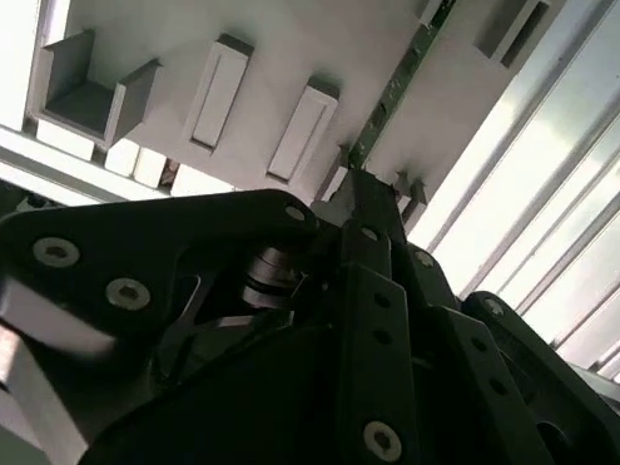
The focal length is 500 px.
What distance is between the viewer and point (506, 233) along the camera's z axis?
0.966 ft

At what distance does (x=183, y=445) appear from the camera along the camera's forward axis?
0.062 m

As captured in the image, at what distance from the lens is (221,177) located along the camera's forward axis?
0.281 m

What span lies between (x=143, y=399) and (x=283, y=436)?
0.022 meters

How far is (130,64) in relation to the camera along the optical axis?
253 mm

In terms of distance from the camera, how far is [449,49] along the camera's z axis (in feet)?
0.765

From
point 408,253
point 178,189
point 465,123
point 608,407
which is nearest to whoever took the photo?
point 608,407

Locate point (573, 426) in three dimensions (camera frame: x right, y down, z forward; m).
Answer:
(0.053, 0.039, 0.097)

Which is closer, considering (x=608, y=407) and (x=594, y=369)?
(x=608, y=407)

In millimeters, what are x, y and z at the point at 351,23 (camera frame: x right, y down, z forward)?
(20, -99, 232)

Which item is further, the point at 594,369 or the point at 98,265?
the point at 594,369

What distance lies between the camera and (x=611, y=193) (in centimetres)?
27.4

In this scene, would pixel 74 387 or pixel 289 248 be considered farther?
pixel 289 248

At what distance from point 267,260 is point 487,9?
180 millimetres

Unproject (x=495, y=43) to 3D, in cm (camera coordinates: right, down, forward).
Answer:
(8.3, -8.5, 21.7)

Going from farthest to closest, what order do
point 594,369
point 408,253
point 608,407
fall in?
point 594,369 → point 408,253 → point 608,407

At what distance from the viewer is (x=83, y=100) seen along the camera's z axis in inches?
9.67

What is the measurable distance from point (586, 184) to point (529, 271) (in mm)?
65

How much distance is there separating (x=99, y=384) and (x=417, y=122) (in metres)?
0.216

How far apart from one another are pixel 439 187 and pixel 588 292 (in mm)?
131

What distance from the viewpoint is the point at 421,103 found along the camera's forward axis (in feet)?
0.817

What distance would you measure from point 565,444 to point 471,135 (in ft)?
0.618

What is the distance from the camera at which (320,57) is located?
0.241 meters
